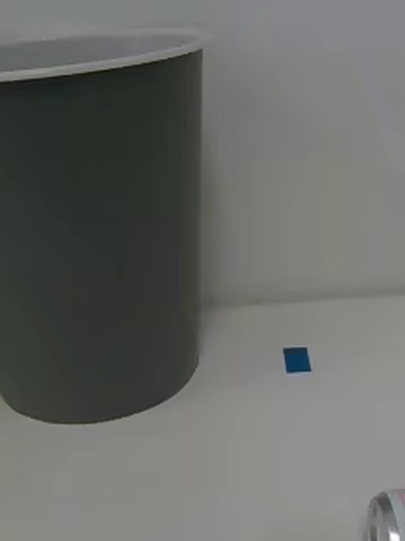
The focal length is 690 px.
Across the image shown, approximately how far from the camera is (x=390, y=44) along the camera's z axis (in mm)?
547

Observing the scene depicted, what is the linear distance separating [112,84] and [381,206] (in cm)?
30.4

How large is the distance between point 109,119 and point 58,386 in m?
0.176

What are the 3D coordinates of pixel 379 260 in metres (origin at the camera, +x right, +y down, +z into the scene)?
(0.156, -0.007, 0.616)

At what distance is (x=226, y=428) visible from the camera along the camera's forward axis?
17.59 inches

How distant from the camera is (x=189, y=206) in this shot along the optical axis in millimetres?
452

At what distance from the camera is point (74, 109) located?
0.367m

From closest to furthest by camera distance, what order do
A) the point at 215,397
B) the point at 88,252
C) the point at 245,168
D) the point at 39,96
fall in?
the point at 39,96
the point at 88,252
the point at 215,397
the point at 245,168

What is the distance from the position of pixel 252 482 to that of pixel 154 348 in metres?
0.115

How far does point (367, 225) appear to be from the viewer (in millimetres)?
603

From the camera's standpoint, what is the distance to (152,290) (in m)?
0.440

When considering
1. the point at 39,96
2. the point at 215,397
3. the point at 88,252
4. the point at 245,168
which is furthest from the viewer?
the point at 245,168

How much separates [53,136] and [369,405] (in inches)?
10.48

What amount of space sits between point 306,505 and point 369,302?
271 mm

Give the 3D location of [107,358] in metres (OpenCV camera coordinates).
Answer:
(-0.061, 0.057, 0.442)

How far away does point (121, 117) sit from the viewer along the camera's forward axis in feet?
1.251

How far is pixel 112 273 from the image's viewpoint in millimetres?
419

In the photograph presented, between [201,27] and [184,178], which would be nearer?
[184,178]

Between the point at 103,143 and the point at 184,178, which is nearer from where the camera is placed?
the point at 103,143

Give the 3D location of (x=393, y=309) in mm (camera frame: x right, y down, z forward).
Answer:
(165, 35, 596)

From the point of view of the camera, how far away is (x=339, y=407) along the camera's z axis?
0.463 meters

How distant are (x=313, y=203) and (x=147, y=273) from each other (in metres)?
0.213
